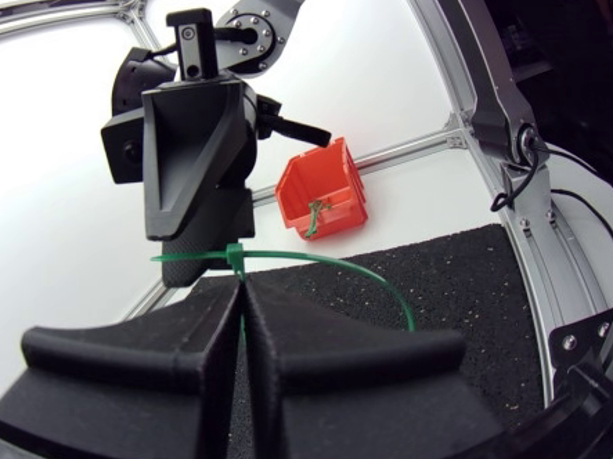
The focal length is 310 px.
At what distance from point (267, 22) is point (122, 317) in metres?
0.647

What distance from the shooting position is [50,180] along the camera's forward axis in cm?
48.0

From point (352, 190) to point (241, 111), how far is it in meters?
0.424

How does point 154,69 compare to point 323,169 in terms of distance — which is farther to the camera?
point 323,169

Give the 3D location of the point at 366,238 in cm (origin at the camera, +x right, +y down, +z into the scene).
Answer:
(10.6, 1.7, 55.2)

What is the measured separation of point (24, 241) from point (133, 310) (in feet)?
0.930

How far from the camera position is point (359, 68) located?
68.1 centimetres

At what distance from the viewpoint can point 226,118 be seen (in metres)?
0.128

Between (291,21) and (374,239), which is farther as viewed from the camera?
(374,239)

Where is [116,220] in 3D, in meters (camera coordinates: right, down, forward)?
(-0.428, -0.014, 0.621)

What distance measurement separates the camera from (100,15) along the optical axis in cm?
59.8

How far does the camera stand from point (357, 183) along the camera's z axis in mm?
634

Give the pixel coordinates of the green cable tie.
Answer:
(288,257)

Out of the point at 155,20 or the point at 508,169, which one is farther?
the point at 155,20

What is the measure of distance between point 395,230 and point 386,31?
46.1 cm

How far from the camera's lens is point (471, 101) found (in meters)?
0.614

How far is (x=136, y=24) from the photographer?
69.4 cm

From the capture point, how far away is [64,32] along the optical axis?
505 millimetres
